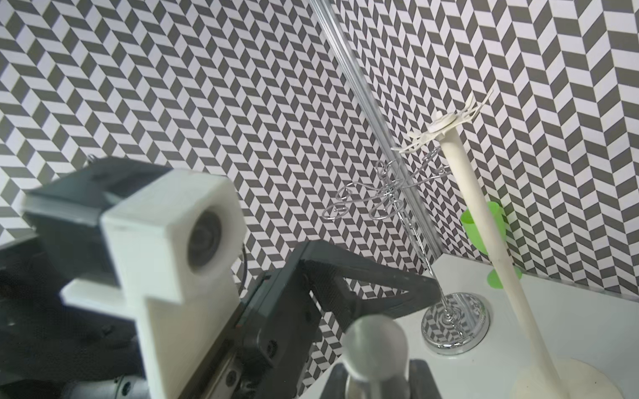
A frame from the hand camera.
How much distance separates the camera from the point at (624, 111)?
approx. 293 mm
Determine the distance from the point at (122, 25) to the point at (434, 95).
approx. 595 mm
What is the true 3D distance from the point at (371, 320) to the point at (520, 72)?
approx. 463 mm
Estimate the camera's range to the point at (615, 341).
approx. 343 mm
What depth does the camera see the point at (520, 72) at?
approx. 377 mm
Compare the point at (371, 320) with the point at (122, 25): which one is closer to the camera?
the point at (371, 320)
